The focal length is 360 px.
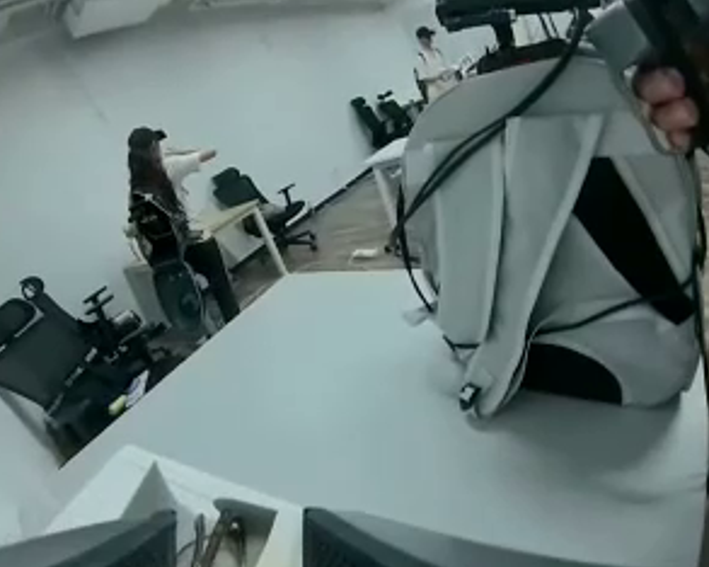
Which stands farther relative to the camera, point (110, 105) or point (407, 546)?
point (110, 105)

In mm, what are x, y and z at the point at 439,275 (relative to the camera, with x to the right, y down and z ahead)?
(107, -11, 475)

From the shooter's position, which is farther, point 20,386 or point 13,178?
point 13,178

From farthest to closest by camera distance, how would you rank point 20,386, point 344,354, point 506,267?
1. point 20,386
2. point 344,354
3. point 506,267

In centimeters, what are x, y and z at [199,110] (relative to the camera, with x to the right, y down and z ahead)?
(-158.2, -196.5, 359.9)

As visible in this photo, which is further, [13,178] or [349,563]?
[13,178]

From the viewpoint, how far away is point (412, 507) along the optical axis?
0.390 m

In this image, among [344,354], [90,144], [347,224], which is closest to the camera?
[344,354]

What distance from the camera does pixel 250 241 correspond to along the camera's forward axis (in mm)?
3986

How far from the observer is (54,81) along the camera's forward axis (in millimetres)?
2426

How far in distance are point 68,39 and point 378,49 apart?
4.716 meters

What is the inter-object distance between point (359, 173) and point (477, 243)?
203.15 inches

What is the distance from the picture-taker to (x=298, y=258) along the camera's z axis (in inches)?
140.83

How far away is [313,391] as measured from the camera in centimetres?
63.1

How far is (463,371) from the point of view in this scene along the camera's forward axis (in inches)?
22.60

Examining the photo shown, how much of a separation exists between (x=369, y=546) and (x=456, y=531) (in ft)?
1.203

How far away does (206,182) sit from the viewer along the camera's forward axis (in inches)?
145.31

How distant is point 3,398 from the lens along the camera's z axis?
119.7cm

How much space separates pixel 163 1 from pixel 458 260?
4004 mm

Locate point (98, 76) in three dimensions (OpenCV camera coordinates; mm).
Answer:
(-2307, -2142, 2741)

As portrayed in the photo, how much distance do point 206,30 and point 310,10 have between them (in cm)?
182.0

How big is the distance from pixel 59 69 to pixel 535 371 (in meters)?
4.106

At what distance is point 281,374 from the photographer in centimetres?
70.7
